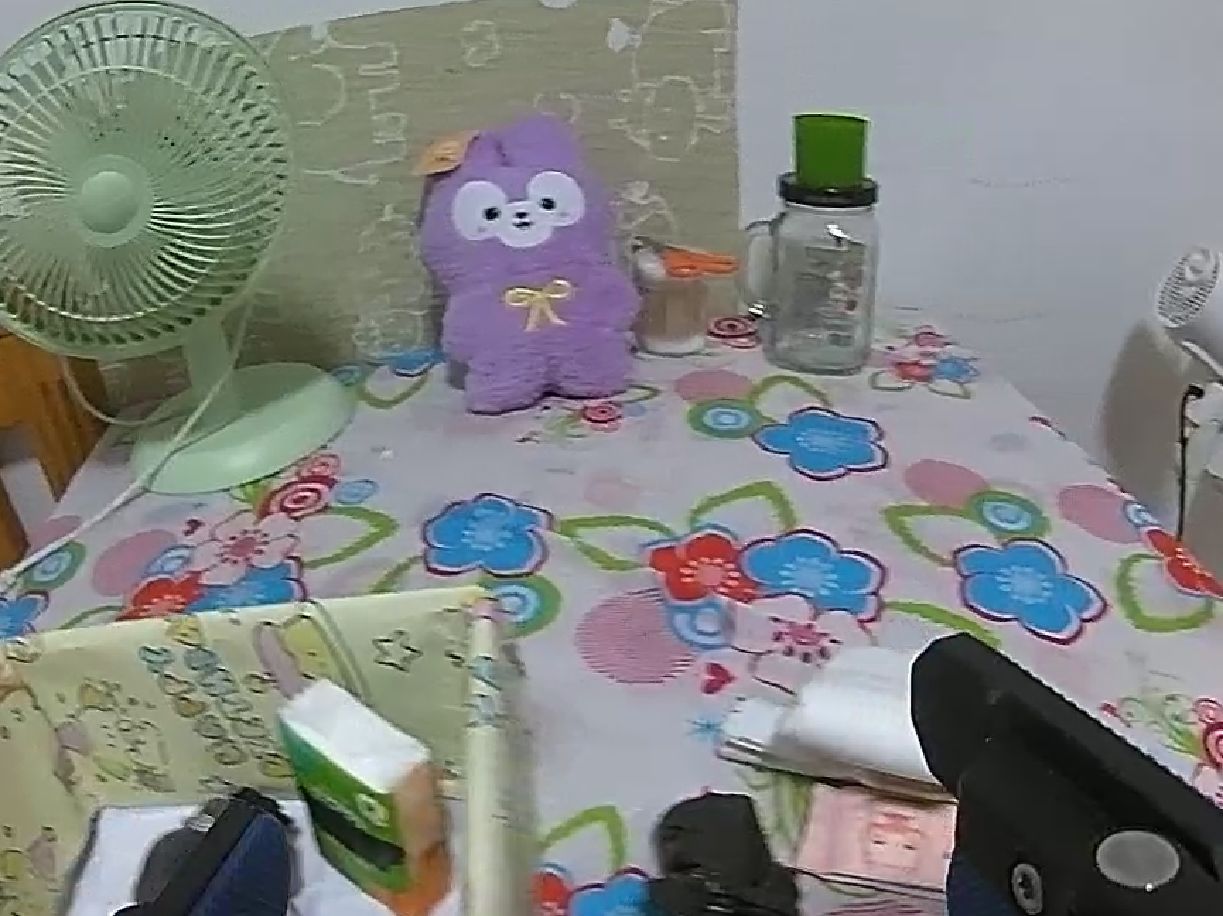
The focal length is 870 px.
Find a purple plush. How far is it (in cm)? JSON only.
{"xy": [528, 267], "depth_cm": 56.2}
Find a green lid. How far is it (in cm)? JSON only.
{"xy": [830, 151], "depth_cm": 53.1}
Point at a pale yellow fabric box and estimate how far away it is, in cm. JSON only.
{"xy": [153, 706], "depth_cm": 27.9}
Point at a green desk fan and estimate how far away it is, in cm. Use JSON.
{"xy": [125, 225], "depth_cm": 38.9}
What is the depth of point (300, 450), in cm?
56.4
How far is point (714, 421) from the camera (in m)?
0.56
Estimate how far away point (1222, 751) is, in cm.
31.0
